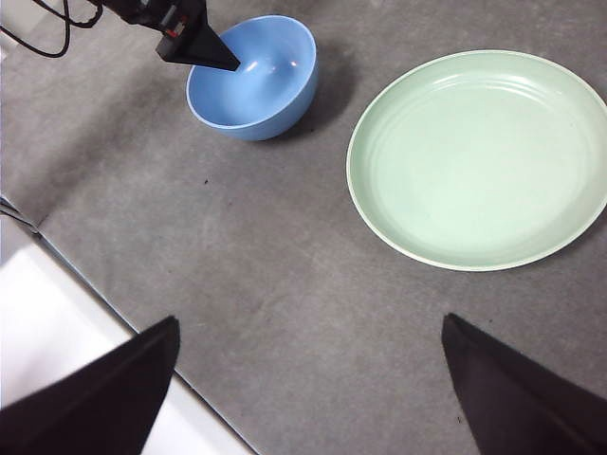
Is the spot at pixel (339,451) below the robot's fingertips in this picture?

yes

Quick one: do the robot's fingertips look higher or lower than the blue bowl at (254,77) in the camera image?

lower

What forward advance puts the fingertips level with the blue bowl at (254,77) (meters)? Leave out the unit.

0.389

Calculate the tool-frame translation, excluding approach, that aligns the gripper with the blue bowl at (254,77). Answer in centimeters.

left by 6.1; up by 5.5

